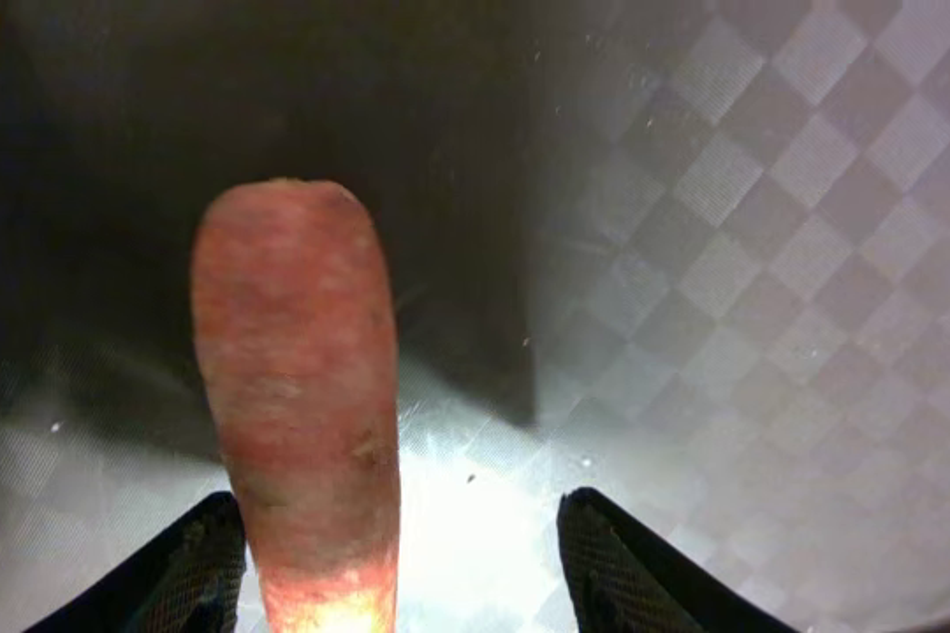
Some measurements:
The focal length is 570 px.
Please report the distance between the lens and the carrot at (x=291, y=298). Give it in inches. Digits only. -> 3.0
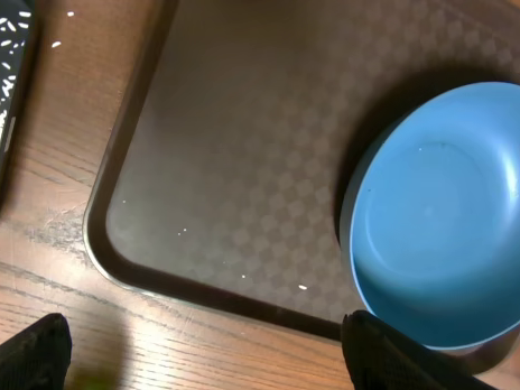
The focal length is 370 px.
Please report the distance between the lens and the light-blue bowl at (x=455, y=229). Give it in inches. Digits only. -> 12.7
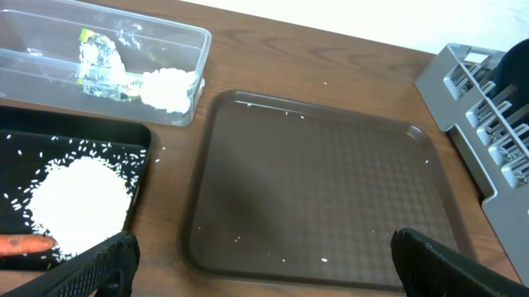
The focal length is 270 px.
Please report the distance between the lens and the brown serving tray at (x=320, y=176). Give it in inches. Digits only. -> 16.3
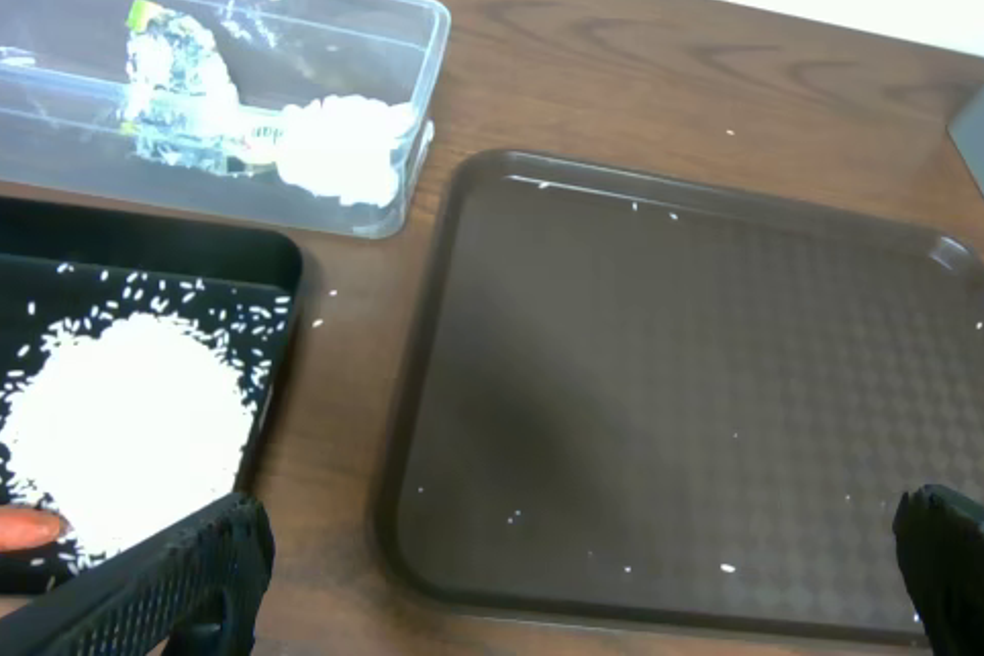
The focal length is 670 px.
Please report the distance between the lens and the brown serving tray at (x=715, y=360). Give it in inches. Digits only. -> 16.4
